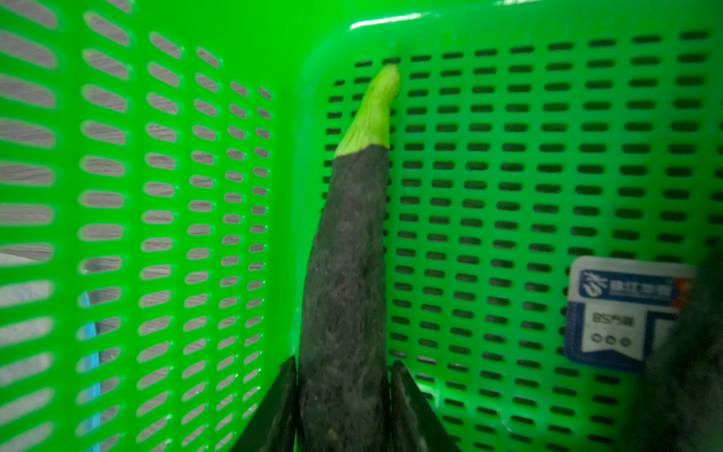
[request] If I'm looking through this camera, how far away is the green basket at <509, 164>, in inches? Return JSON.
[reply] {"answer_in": 3.9}
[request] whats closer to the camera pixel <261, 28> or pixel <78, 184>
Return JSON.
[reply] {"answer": "pixel <78, 184>"}
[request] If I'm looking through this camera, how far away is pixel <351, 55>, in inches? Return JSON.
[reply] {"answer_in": 4.5}
